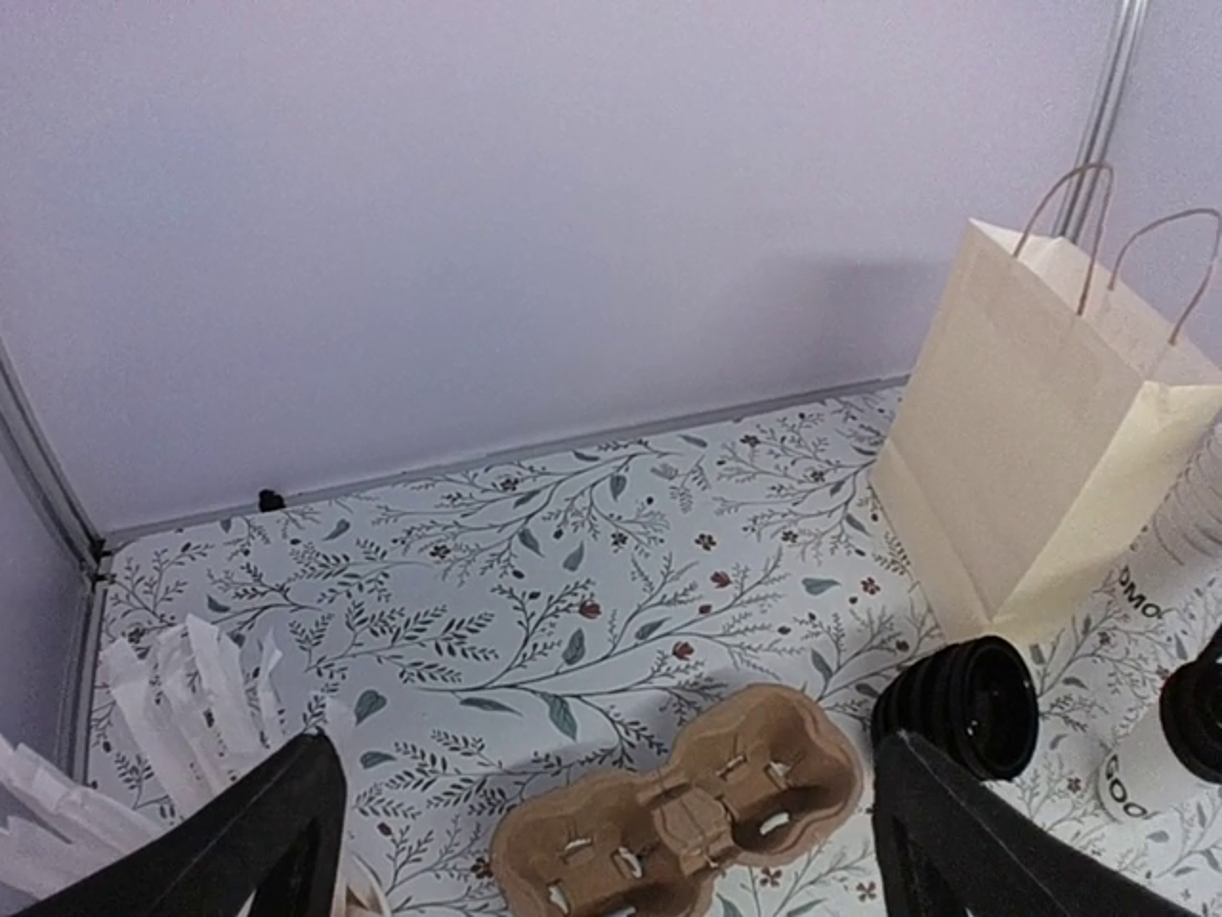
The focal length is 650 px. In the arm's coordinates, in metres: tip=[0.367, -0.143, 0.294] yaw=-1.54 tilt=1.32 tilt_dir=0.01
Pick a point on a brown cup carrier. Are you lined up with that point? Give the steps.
Brown cup carrier: at (757, 782)
Where the gripper would land if it went straight down: below the image
Gap right in the image ≈ 0.116 m
Gap up in the image ≈ 0.106 m
Image right, in the arm's axes = (cos(yaw), sin(yaw)) = (cos(-1.54), sin(-1.54)) = (0.031, -1.000)
Image up, in the arm's axes = (-sin(yaw), cos(yaw)) = (1.000, 0.031)
Move = gap right × image right + gap up × image up = 0.116 × (0.031, -1.000) + 0.106 × (1.000, 0.031) = (0.110, -0.113) m
Goal = tip + move = (0.367, -0.143) + (0.110, -0.113) = (0.477, -0.256) m
Distance to move = √(0.110² + (-0.113)²) = 0.158 m
Lined up (within 0.02 m)? 0.158 ≥ 0.02, so no
